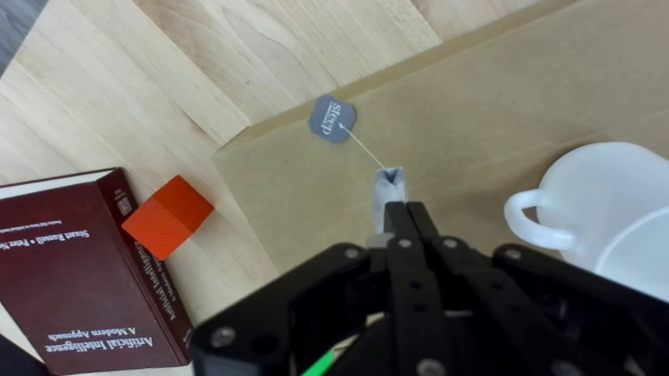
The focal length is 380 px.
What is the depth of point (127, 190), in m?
0.393
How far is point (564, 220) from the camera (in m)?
0.213
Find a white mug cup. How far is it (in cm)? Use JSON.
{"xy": [600, 197], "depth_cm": 19.6}
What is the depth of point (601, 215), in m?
0.187
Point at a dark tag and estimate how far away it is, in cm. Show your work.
Location: (333, 115)
Opposite edges: (313, 112), (351, 127)
Size in pixels = sqrt((351 - 313)^2 + (127 - 112)^2) = 41 px
Physical size ≈ 2.7 cm
Depth = focal length * physical size / size in pixels = 380 * 2.7 / 41 = 25.0 cm
